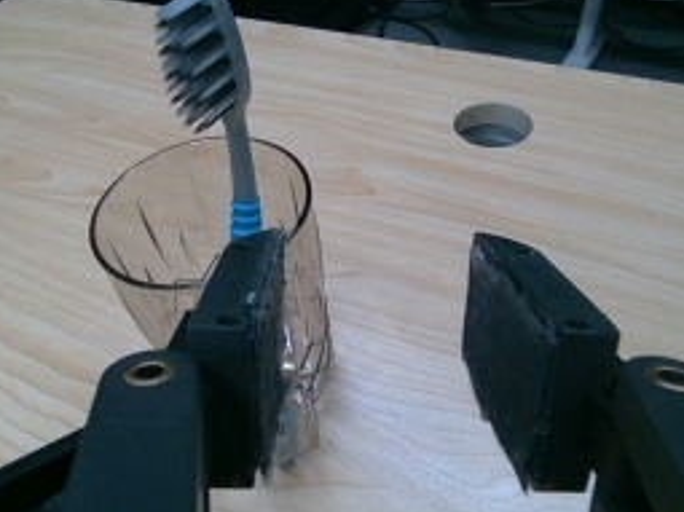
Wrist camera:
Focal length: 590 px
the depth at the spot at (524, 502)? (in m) 0.220
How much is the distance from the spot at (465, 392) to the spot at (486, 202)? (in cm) 12.4
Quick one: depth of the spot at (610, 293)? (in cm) 28.3
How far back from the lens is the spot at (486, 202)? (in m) 0.334
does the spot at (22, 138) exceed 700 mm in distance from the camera No
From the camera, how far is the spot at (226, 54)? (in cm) 12.4
